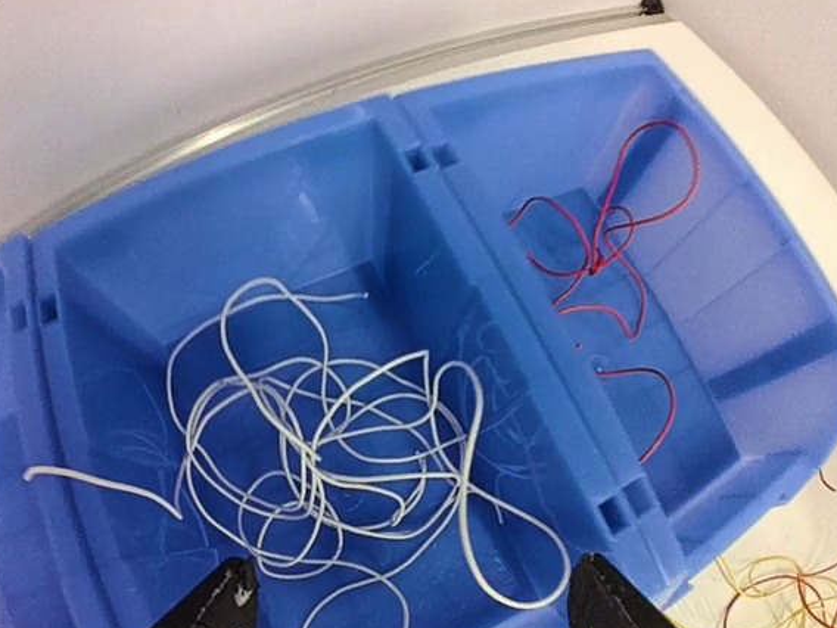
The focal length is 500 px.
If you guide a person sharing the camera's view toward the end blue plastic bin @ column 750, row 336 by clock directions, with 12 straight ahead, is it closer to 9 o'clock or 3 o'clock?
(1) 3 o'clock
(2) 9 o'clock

1

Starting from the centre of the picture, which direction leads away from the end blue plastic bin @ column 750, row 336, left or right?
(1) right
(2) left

2

